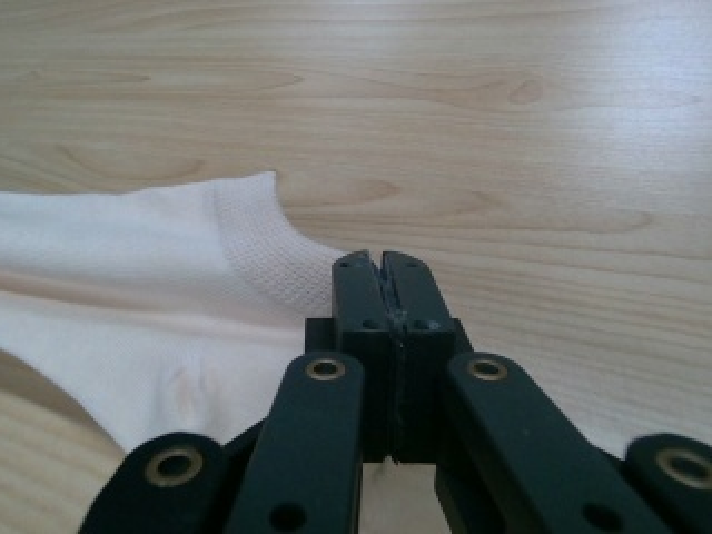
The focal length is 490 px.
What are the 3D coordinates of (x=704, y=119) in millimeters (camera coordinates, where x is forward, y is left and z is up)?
(170, -120, 51)

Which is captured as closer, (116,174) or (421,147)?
(421,147)

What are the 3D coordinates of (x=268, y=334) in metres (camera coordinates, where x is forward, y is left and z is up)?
(0.156, 0.029, -0.022)

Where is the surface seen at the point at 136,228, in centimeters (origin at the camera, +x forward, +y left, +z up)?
(17.5, 8.1, 1.4)

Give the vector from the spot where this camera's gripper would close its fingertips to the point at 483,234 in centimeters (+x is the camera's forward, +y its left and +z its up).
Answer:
(5.0, -3.8, 1.7)

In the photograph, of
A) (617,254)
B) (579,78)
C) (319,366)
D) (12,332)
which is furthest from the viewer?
(579,78)

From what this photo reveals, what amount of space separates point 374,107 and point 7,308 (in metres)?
0.166

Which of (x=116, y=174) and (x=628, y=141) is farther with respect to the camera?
(x=116, y=174)

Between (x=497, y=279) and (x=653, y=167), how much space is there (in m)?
0.067

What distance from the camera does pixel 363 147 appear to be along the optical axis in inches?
7.80

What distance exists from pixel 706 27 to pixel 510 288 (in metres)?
0.143

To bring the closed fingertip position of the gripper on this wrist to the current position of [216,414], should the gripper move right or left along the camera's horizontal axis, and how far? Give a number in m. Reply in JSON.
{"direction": "left", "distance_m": 0.043}

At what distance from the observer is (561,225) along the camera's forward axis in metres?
0.159

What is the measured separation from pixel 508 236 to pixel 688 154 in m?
0.066

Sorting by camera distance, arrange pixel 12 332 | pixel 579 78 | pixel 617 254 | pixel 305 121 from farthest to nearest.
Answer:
pixel 305 121, pixel 579 78, pixel 12 332, pixel 617 254

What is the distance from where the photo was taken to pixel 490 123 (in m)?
0.191

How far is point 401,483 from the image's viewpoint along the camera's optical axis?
0.402 ft

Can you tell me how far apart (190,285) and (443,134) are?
0.112 m

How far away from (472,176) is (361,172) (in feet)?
0.140

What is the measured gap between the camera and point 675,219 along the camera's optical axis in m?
0.151

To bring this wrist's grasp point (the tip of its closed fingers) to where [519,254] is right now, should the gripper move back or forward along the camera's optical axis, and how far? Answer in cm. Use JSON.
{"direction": "forward", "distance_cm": 4.3}

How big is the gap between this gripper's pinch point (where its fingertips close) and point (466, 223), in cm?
6.7

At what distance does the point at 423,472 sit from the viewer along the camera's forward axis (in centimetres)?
12.2

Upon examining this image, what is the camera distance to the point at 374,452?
82 millimetres

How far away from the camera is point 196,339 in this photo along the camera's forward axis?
0.161 m

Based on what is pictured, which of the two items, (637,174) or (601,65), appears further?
(601,65)

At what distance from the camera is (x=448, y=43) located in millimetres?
225
